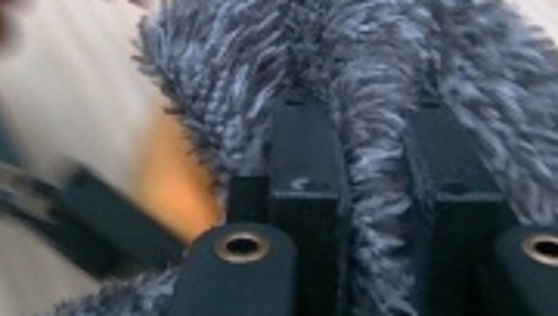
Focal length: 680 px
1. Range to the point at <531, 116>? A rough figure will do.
It's 99 mm away.
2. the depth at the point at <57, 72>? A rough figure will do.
Roughly 293 mm from the viewpoint.
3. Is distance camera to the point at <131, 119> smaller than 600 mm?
yep
